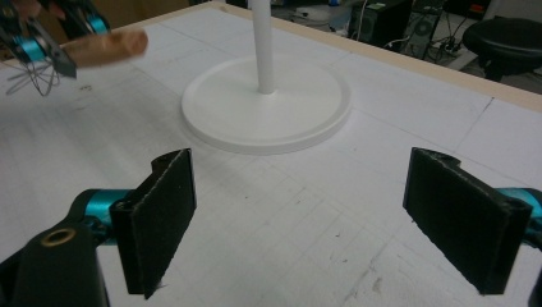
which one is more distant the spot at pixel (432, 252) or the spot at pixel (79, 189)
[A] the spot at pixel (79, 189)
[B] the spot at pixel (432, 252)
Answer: A
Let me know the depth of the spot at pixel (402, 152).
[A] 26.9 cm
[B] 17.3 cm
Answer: A
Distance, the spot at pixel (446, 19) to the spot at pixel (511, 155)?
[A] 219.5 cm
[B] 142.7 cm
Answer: A
